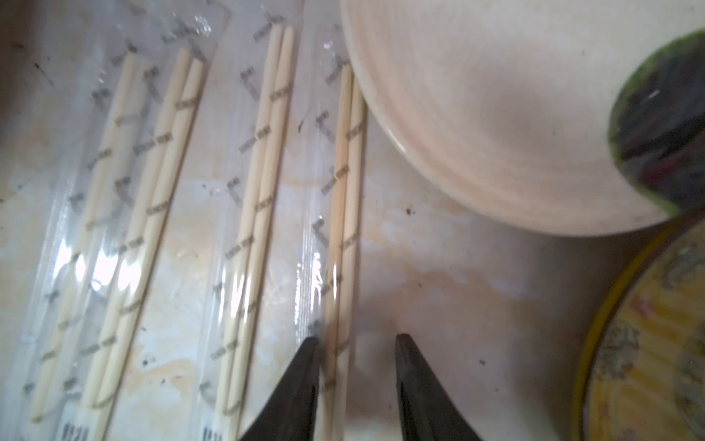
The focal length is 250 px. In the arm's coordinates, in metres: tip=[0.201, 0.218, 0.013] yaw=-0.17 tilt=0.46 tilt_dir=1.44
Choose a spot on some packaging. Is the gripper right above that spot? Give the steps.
Packaging: pixel (143, 72)
Spot straight below the gripper: (356, 349)
Offset right in the picture ≈ -0.082 m
Offset up in the picture ≈ 0.102 m
Picture right, in the arm's axes = (cos(yaw), sin(yaw)) = (cos(-0.17), sin(-0.17)) = (0.986, -0.169)
Picture up, in the arm's axes = (-sin(yaw), cos(yaw)) = (0.169, 0.986)
Move = offset right · picture right + offset up · picture up = -0.082 · (0.986, -0.169) + 0.102 · (0.169, 0.986) = (-0.064, 0.114) m
Goal = tip + move = (0.201, 0.218) + (-0.064, 0.114) = (0.137, 0.332) m
Distance to move = √((-0.064)² + 0.114²) = 0.131 m
Lined up (within 0.02 m)? 0.131 ≥ 0.02, so no
